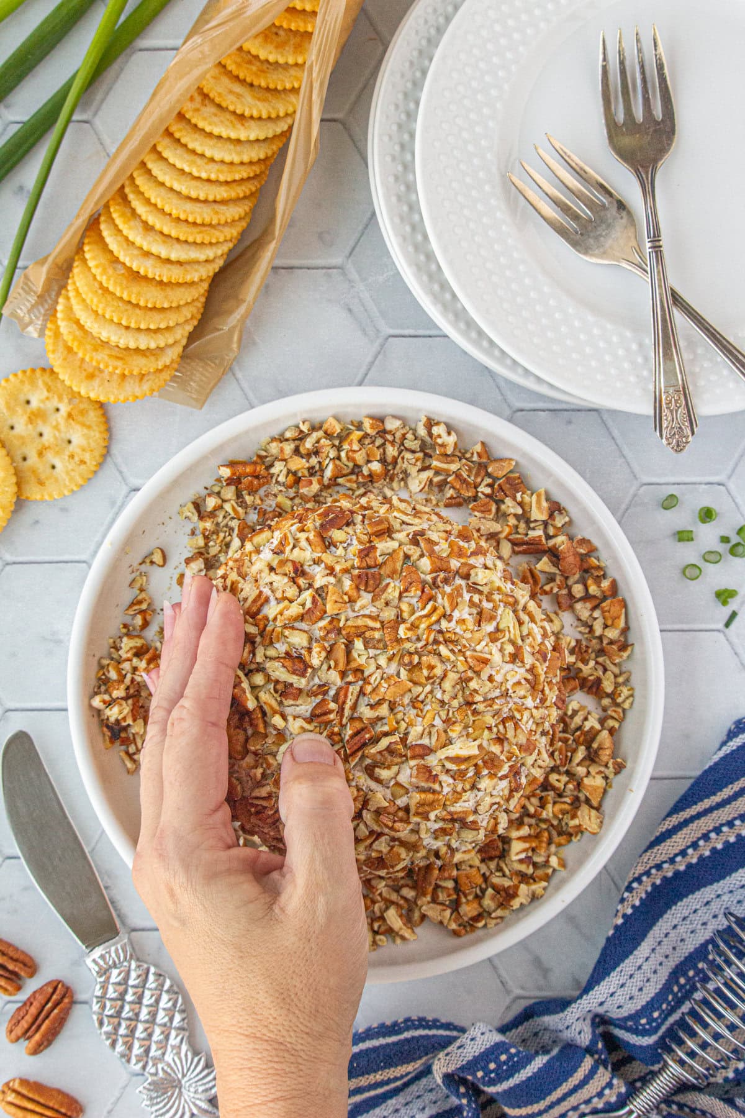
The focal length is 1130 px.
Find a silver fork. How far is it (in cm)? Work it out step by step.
Location: (644, 164)
Edge pixels: (637, 30), (680, 449)
Size in pixels = sqrt((680 - 637)^2 + (449 - 30)^2) = 421 px
Physical size: about 16.1 cm
Depth = focal length * physical size / size in pixels = 1130 * 16.1 / 421 = 43.2 cm
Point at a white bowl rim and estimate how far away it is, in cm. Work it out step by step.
Location: (451, 416)
Edge pixels: (166, 465), (630, 823)
Size in pixels = sqrt((630 - 166)^2 + (823 - 465)^2) = 586 px
Physical size: about 23.8 cm
Depth = focal length * physical size / size in pixels = 1130 * 23.8 / 586 = 45.9 cm
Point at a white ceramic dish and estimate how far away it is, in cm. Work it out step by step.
Location: (171, 536)
Edge pixels: (113, 531), (654, 759)
Size in pixels = sqrt((654 - 113)^2 + (759 - 531)^2) = 587 px
Physical size: about 24.0 cm
Depth = focal length * physical size / size in pixels = 1130 * 24.0 / 587 = 46.2 cm
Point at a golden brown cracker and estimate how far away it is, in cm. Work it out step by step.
Location: (125, 307)
Edge pixels: (71, 273), (198, 317)
Size in pixels = sqrt((198 - 71)^2 + (317 - 273)^2) = 134 px
Physical size: about 5.2 cm
Depth = focal length * physical size / size in pixels = 1130 * 5.2 / 134 = 43.9 cm
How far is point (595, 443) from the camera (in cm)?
48.6
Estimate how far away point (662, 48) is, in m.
0.434
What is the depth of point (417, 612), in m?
0.398
